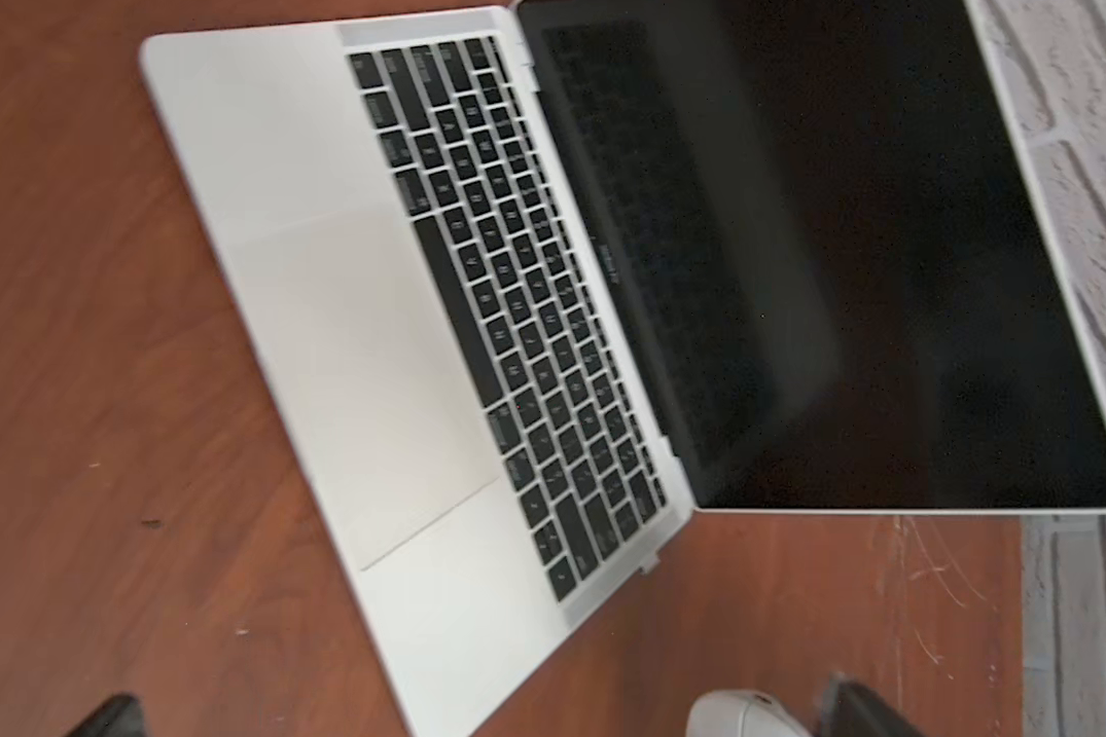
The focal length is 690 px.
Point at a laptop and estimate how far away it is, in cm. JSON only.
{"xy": [628, 234], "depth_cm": 40.6}
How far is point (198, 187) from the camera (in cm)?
27.7
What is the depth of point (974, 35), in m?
0.26
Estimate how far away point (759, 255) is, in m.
0.35
